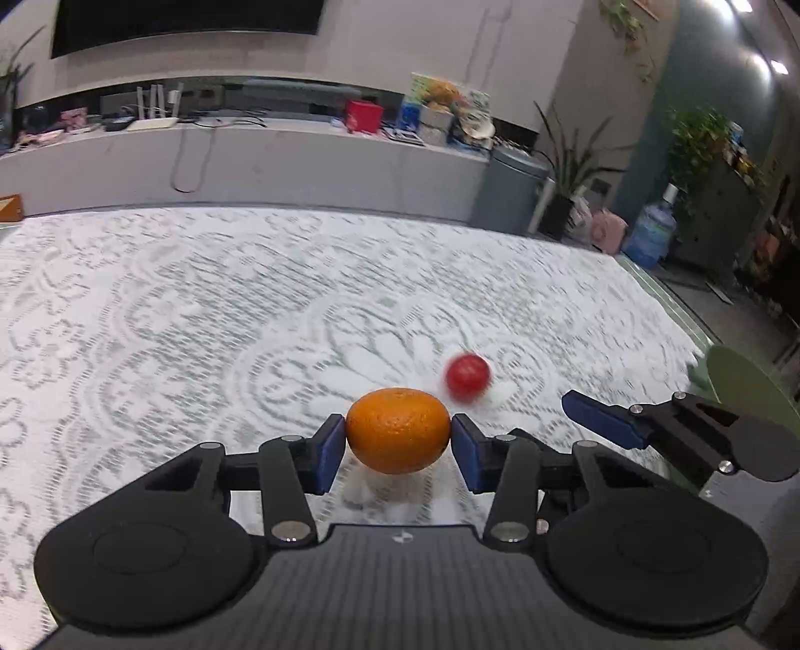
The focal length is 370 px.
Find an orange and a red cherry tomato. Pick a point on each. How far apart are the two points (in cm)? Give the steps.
Orange: pixel (398, 429), depth ~ 13.9 cm
Red cherry tomato: pixel (468, 375), depth ~ 22.9 cm
Difference across the image ~ 4.4 cm
Depth difference = 22.9 - 13.9 = 9.0 cm
Distance = sqrt(difference across the image**2 + depth difference**2) = sqrt(4.4**2 + 9.0**2) = 10.0 cm
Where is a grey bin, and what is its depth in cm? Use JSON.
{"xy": [515, 177], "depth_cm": 131.4}
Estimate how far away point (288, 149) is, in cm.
123.1
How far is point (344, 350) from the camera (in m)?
0.252
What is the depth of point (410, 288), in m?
0.330
